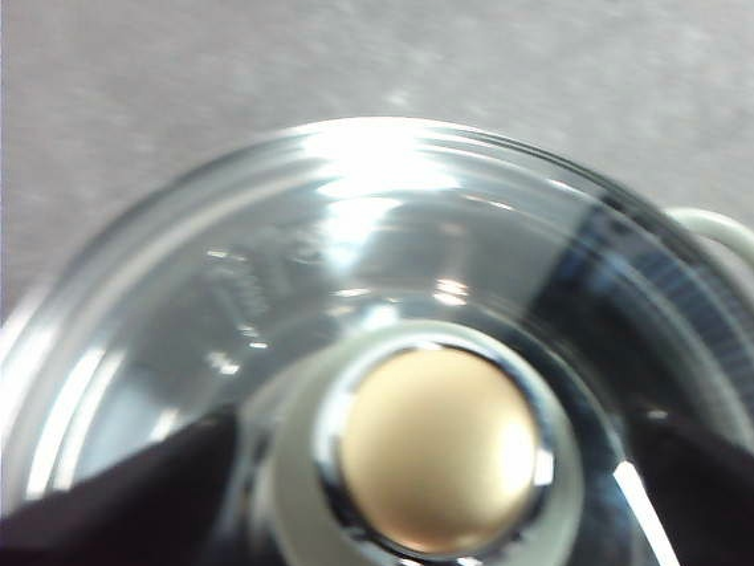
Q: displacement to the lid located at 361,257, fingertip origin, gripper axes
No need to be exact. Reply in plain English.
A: 26 millimetres left, 10 millimetres up and 90 millimetres forward in the gripper frame.
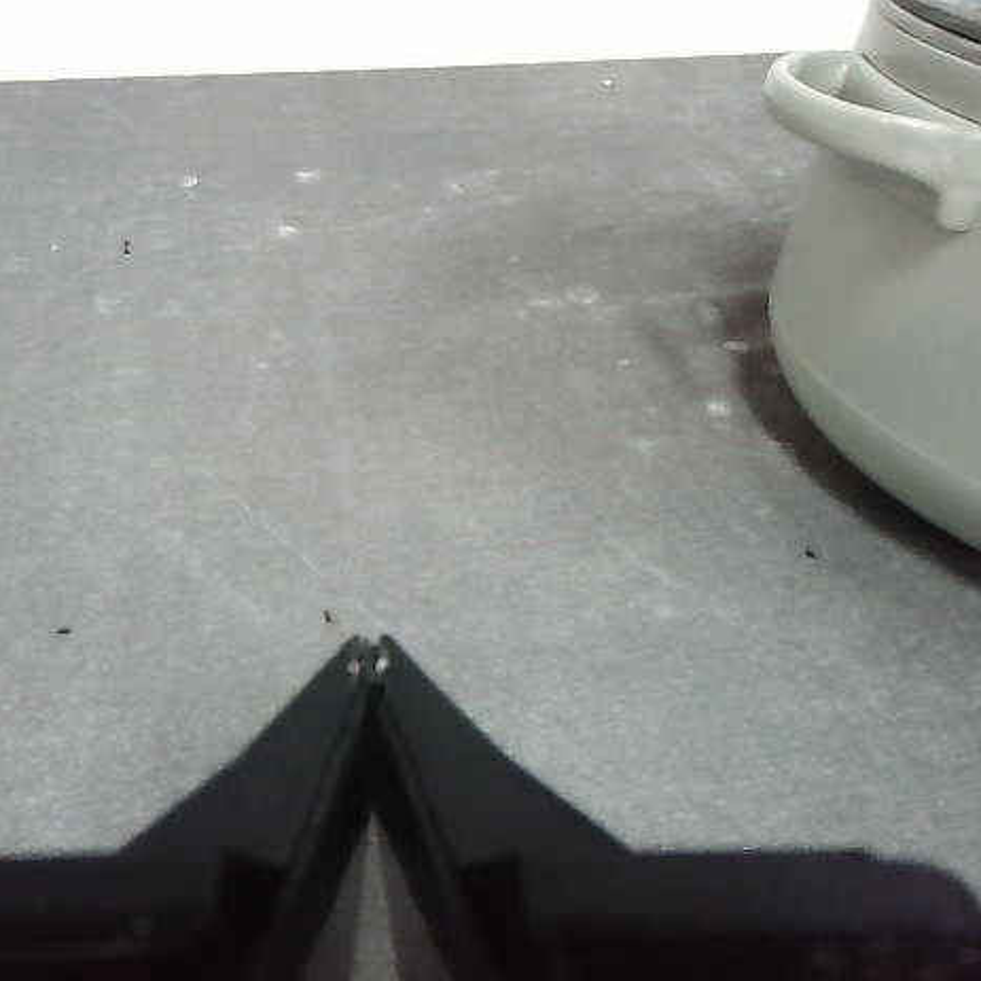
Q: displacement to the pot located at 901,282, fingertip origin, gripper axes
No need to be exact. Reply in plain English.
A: 141 millimetres right, 29 millimetres up and 144 millimetres forward in the gripper frame.
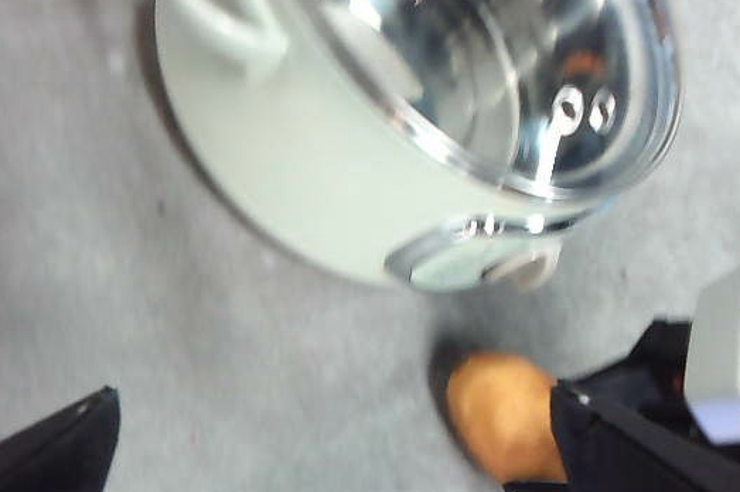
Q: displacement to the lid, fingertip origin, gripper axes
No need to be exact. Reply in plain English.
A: 111 millimetres right, 62 millimetres up and 308 millimetres forward in the gripper frame.
